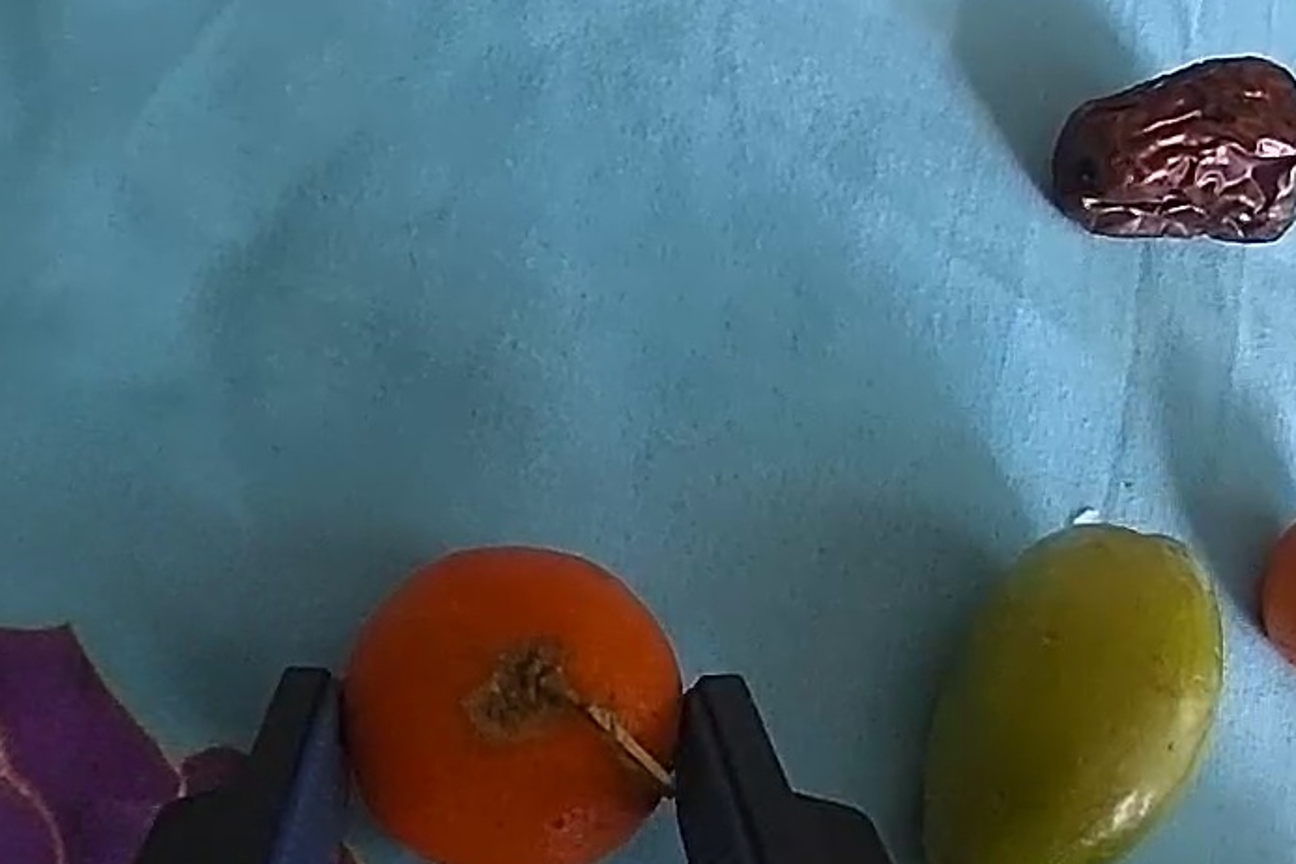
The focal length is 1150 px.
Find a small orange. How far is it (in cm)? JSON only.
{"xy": [505, 689], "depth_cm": 10.5}
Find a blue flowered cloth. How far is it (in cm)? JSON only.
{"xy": [101, 64], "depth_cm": 15.0}
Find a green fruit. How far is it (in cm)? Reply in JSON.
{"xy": [1078, 705], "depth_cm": 11.7}
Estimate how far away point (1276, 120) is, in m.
0.160
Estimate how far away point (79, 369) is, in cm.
13.3
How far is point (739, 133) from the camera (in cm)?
17.0
